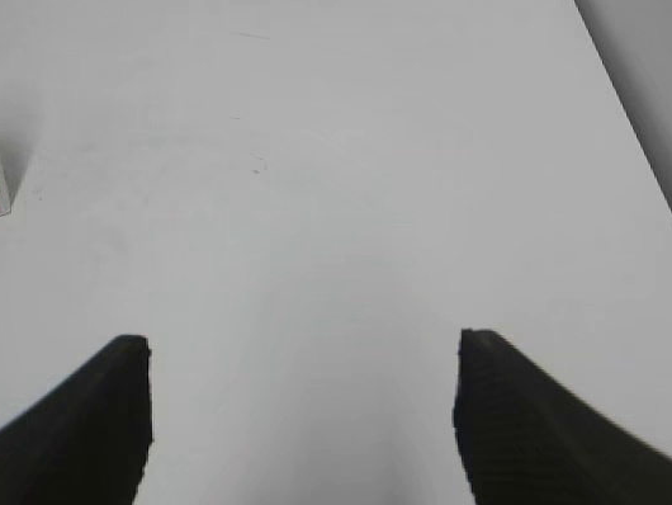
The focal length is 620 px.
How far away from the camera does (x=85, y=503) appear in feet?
0.288

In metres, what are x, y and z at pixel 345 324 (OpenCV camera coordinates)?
(0.006, 0.047, 0.412)

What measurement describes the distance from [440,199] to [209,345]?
21.3 cm

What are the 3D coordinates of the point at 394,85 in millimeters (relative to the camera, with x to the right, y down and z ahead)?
(54, -154, 578)

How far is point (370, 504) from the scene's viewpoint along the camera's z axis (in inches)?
13.44

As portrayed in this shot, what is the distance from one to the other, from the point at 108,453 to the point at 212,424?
27.8cm

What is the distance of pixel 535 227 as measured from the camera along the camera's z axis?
0.477 meters

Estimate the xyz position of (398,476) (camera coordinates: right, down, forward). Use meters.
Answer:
(0.035, 0.125, 0.352)

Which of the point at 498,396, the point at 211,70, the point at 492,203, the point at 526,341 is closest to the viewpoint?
the point at 498,396

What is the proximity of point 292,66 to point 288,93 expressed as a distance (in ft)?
0.133

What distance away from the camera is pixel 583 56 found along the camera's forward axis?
24.68 inches

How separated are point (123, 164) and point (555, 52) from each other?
16.90 inches

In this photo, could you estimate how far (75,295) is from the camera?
412mm

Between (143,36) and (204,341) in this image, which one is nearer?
(204,341)

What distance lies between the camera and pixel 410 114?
0.553 meters

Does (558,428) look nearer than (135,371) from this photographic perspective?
Yes

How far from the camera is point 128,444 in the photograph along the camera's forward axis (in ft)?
0.344

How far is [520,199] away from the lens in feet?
1.623

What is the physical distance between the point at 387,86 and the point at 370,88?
0.61 inches

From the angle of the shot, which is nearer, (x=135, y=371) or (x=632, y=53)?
(x=135, y=371)

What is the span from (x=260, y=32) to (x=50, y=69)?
20.1 cm

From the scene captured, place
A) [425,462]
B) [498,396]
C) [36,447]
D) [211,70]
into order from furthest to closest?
[211,70]
[425,462]
[498,396]
[36,447]

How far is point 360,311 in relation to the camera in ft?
1.374
